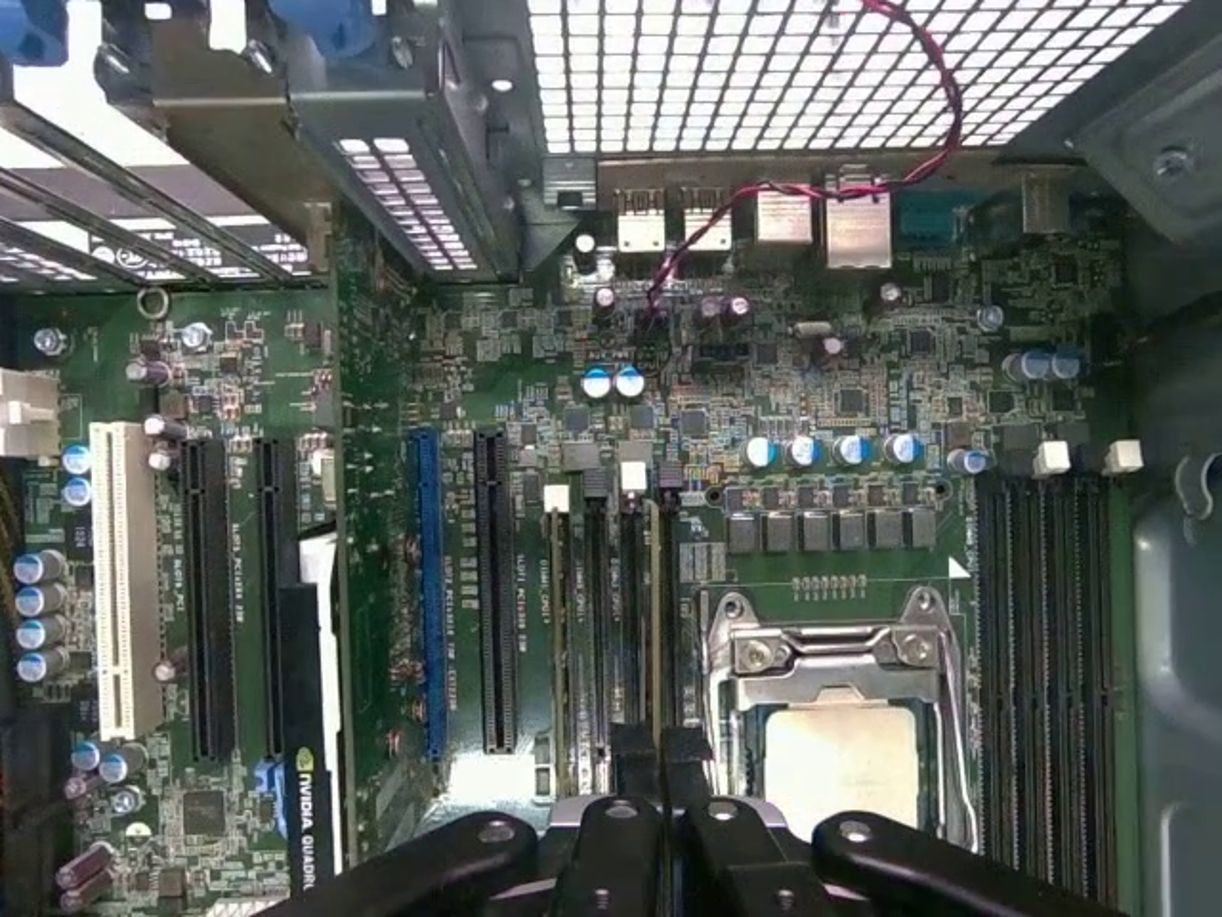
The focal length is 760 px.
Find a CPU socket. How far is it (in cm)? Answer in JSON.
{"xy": [839, 746], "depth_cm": 21.2}
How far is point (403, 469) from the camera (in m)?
0.189
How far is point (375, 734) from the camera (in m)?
0.159
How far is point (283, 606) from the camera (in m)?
0.147
